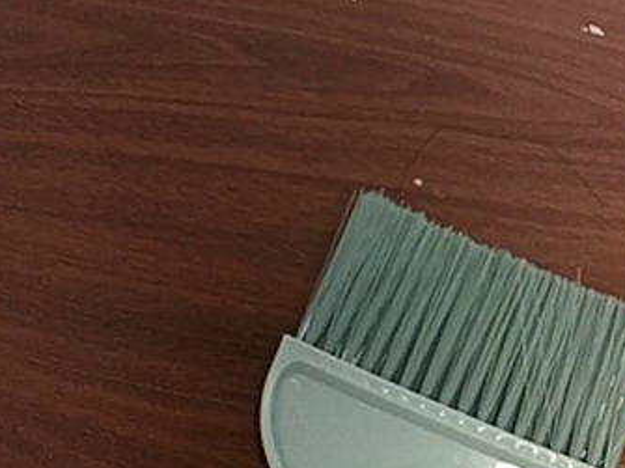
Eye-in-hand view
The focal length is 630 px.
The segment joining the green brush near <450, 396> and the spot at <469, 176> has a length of 3.7 inches.
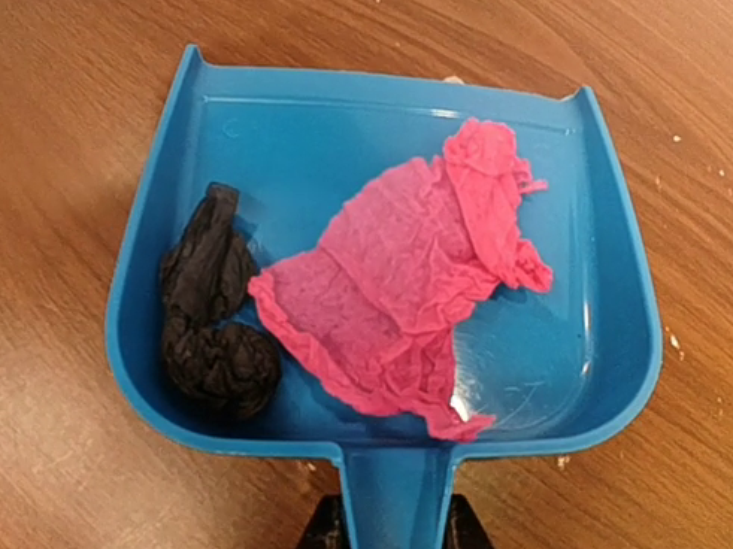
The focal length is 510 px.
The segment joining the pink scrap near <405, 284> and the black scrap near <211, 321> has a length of 1.7 inches.
